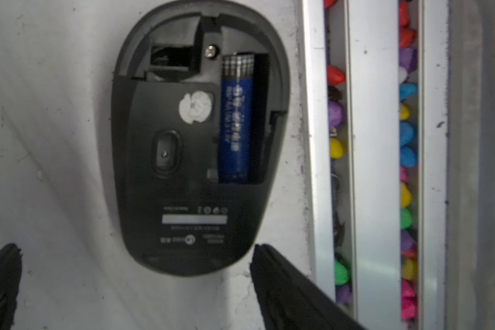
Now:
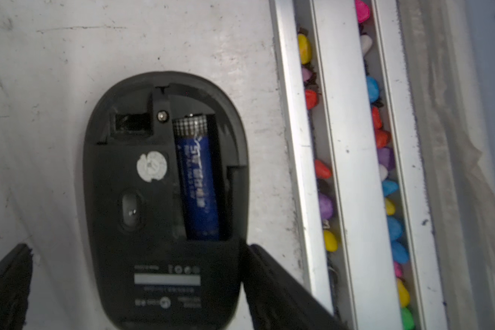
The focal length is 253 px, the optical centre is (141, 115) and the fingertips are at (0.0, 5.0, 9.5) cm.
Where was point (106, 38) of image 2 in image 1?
out of view
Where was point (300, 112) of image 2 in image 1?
[316, 9]
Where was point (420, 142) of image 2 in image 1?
[450, 38]
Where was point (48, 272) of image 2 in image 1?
[52, 187]
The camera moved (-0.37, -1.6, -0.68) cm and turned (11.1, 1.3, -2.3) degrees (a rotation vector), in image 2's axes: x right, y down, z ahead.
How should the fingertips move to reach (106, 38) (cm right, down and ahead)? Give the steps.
Same point in image 1: out of view, so can't triangulate
Estimated depth ≈ 12.4 cm
Right of the camera ≈ -1.7 cm
Down from the camera ≈ -3.5 cm
Offset = (right, down, depth) − fingertips = (-1.7, -3.5, 12.4) − (0.0, 5.0, 9.5) = (-1.7, -8.5, 2.9) cm
Between the fingers? no
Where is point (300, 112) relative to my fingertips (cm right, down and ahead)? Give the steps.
Same point in image 1: (316, 9)
Lens distortion: small, but non-square pixels can throw off triangulation
Estimated depth ≈ 12.2 cm
Right of the camera = (x − centre x) × depth / focal length = (300 − 141) × 12.2 / 253 = 7.7 cm
Down from the camera = (y − centre y) × depth / focal length = (112 − 115) × 12.2 / 253 = -0.1 cm
Offset = (right, down, depth) − fingertips = (7.7, -0.1, 12.2) − (0.0, 5.0, 9.5) = (7.7, -5.1, 2.7) cm
Between the fingers? no
